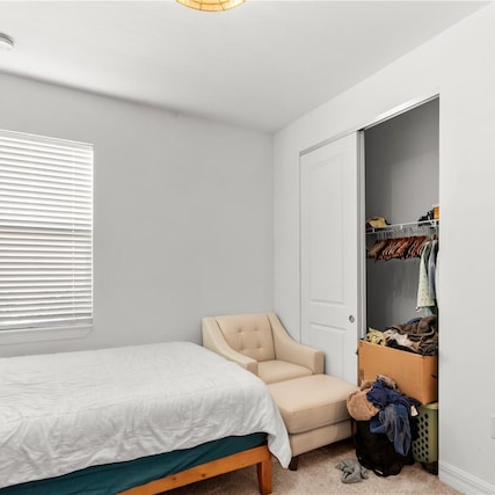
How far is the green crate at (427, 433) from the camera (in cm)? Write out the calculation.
Endpoints: (425, 404), (425, 464)
Real size ≈ 36.0 cm
Size in pixels = 464 − 404 = 60 px
Focal length ≈ 400 px
Distance from the camera = focal length × real size ÷ size in pixels = 400 × 36.0 ÷ 60 = 240.0 cm
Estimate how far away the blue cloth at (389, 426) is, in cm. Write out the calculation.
Endpoints: (400, 404), (400, 455)
Real size ≈ 30.1 cm
Size in pixels = 455 − 404 = 51 px
Distance from the camera = focal length × real size ÷ size in pixels = 400 × 30.1 ÷ 51 = 236.1 cm
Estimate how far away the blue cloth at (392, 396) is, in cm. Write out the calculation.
Endpoints: (371, 386), (409, 410)
Real size ≈ 28.0 cm
Size in pixels = √((409 − 371)² + (410 − 386)²) = 45 px
Distance from the camera = focal length × real size ÷ size in pixels = 400 × 28.0 ÷ 45 = 248.9 cm
